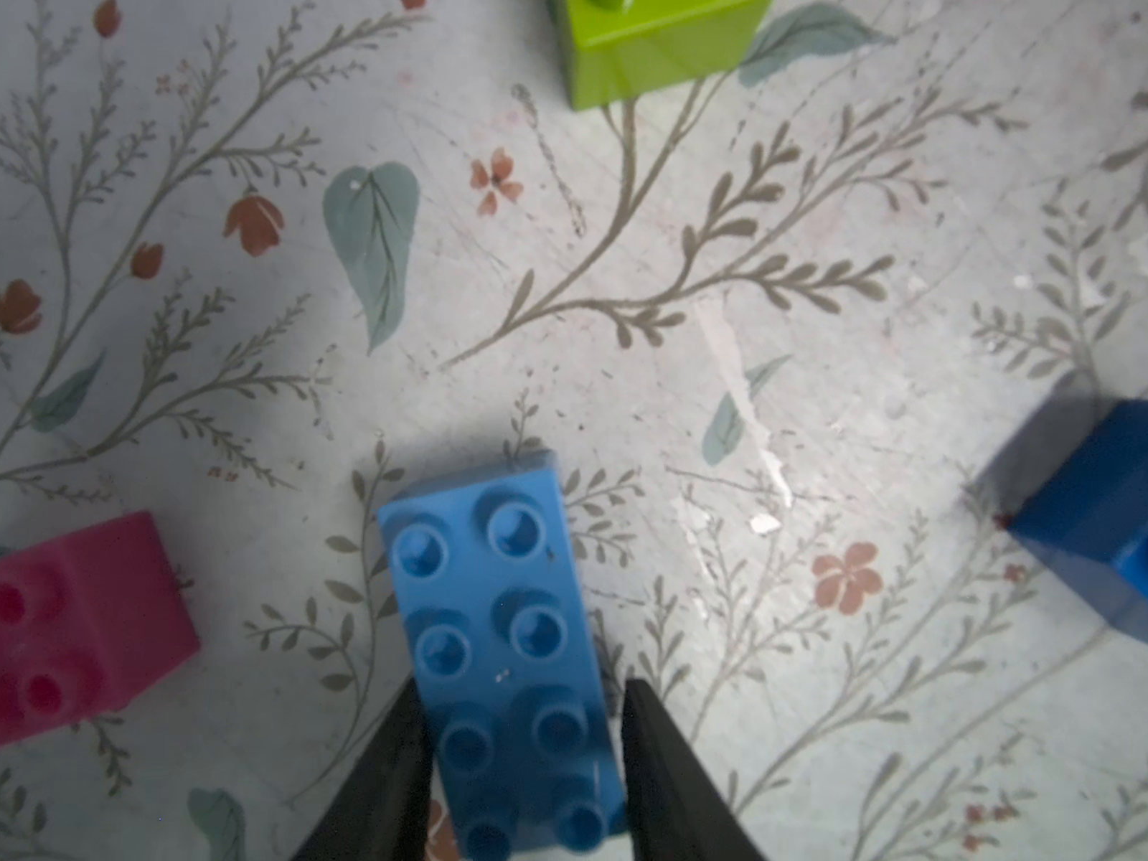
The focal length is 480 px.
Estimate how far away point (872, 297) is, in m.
0.093
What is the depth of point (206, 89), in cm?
9.6
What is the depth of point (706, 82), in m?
0.091
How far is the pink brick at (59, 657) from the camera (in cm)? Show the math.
True span ≈ 3.1 cm
Opposite edges: (22, 549), (81, 720)
Span in pixels = √((81 - 22)² + (720 - 549)²) = 181 px
Distance = focal length × true span / span in pixels = 480 × 3.1 / 181 = 8.2 cm
